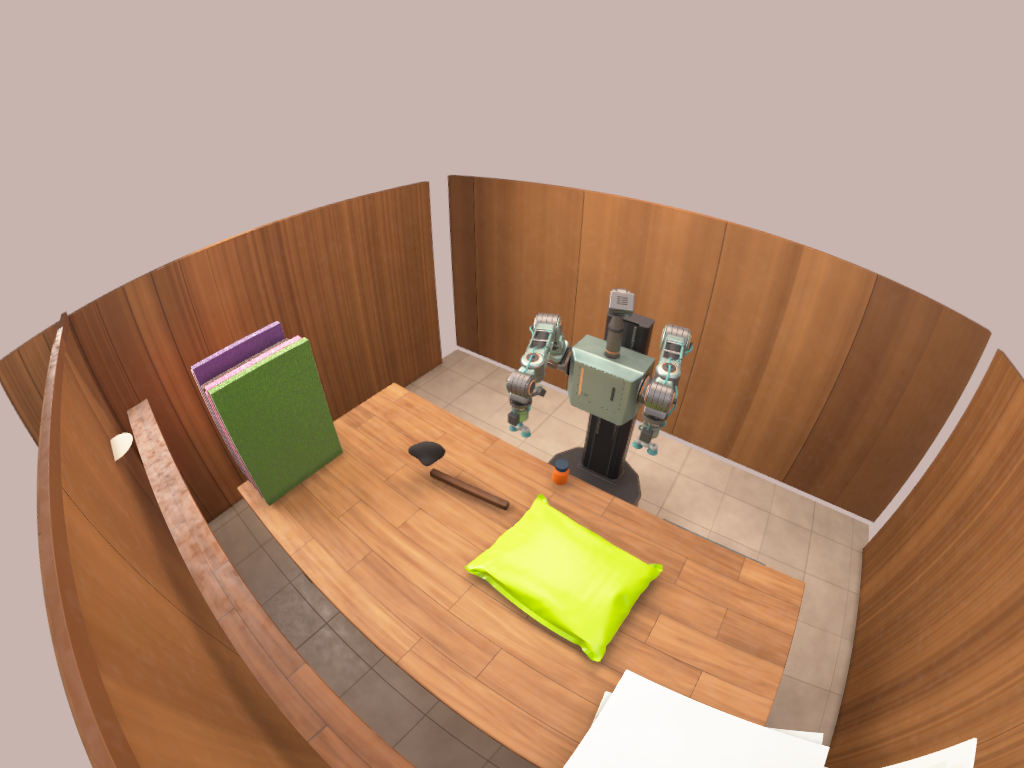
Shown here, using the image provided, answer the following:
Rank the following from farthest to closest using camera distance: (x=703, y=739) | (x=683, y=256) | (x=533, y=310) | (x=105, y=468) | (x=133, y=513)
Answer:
(x=533, y=310)
(x=683, y=256)
(x=133, y=513)
(x=105, y=468)
(x=703, y=739)

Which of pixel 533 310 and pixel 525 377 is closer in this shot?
pixel 525 377

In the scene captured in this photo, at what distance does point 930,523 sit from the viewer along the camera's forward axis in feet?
4.059

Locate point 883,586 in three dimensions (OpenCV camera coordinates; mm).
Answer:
(2020, 1101, 1430)

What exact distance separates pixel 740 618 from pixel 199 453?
272.5cm

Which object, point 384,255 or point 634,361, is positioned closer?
point 634,361

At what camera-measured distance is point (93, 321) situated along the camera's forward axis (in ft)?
3.988

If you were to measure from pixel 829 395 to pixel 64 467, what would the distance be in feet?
10.662

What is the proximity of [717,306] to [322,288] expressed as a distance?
237.6cm

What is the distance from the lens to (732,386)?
2.393 metres

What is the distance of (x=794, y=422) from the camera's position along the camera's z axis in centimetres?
221.1

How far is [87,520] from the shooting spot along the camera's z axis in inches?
20.79

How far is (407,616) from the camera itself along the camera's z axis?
43.32 inches

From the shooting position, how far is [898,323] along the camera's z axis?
1.542 metres

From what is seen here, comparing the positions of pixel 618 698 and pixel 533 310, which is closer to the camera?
pixel 618 698

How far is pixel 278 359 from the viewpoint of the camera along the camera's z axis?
1.255 m

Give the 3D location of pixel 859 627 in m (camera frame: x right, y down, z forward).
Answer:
(1.925, 1.349, 1.451)

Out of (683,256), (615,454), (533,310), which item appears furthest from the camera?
(533,310)

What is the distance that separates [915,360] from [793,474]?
1152 mm

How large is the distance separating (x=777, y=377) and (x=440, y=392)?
7.951ft

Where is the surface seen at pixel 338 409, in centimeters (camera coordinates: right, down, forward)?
(-123.1, 18.1, 278.1)

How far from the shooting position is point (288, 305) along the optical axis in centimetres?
217.0

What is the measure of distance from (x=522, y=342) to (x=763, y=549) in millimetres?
2318
